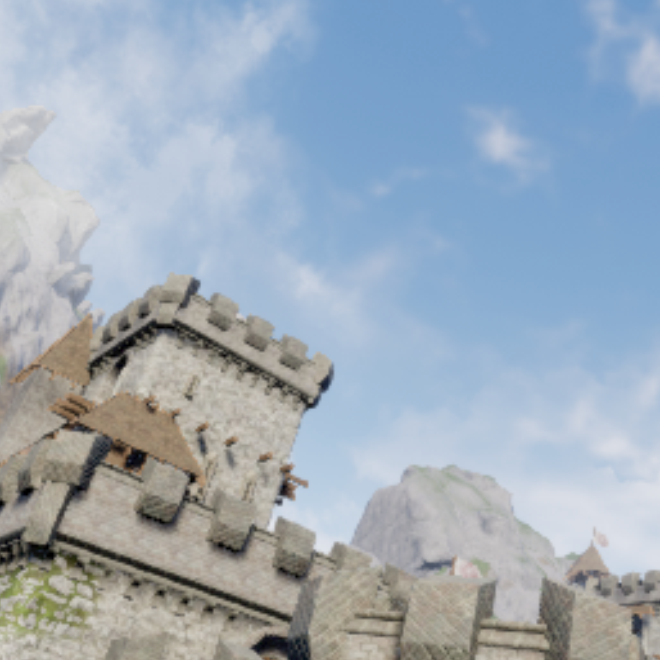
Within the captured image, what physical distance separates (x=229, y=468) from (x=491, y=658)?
3468 cm

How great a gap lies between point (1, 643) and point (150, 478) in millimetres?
6736

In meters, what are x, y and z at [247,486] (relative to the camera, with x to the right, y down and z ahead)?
(-4.17, 9.24, 48.87)

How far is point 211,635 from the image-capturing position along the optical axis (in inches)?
1269

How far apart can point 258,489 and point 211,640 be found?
56.9 ft

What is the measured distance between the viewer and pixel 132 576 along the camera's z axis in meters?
31.3

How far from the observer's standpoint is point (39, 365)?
57982 mm

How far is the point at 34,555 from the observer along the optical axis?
1187 inches

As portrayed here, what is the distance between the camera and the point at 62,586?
30.0m

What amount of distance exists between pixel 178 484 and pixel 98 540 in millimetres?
3274

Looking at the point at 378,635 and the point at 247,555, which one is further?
the point at 247,555

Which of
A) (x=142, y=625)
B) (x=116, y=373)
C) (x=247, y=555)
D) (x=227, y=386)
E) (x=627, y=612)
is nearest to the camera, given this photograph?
(x=627, y=612)

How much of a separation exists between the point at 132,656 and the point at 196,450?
20.5 m

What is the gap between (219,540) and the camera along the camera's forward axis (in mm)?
32834

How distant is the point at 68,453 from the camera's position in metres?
31.0

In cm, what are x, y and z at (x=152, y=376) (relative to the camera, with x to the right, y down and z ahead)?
(-904, 281, 4793)

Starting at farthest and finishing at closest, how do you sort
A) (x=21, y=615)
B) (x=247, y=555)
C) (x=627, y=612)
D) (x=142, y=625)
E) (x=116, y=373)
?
(x=116, y=373) → (x=247, y=555) → (x=142, y=625) → (x=21, y=615) → (x=627, y=612)

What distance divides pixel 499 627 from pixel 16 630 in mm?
19086

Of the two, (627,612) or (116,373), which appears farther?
(116,373)

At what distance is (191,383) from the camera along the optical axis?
48.9 metres

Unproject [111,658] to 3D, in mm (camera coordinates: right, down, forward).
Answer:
(-6596, 10687, 28176)

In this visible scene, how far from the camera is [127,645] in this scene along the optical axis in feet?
91.2

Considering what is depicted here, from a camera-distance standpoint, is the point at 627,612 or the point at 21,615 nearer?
the point at 627,612
